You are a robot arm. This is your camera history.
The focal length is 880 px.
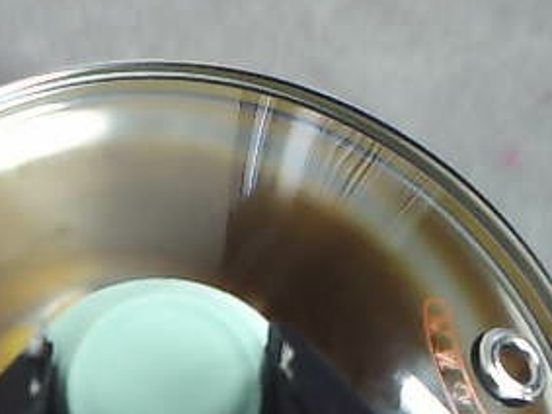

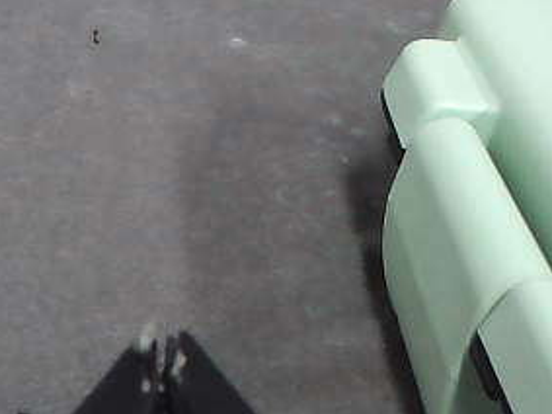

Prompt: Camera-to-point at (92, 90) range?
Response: 402 mm

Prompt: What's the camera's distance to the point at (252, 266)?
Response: 324 mm

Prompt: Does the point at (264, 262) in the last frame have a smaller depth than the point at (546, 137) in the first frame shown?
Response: yes

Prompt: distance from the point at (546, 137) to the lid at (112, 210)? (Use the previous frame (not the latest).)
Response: 263 mm

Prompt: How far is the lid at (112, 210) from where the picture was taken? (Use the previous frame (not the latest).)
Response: 171 mm

